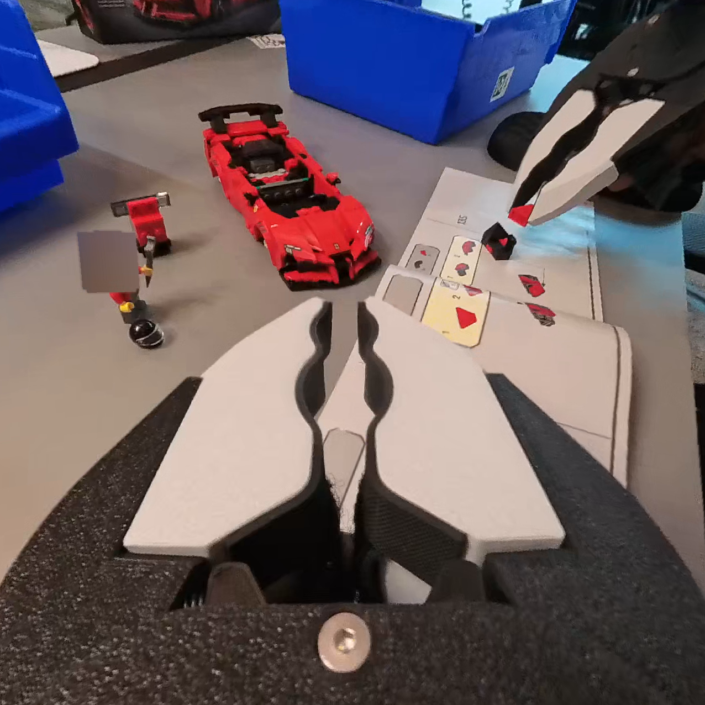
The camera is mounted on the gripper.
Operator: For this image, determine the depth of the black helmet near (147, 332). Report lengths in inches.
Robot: About 8.6 in.
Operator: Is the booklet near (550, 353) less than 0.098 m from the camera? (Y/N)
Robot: N.
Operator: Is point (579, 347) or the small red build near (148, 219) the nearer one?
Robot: Point (579, 347).
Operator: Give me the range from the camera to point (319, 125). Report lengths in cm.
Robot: About 42.6 cm.
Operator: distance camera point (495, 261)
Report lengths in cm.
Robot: About 29.6 cm.
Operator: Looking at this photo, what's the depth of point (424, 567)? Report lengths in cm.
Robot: About 7.3 cm.
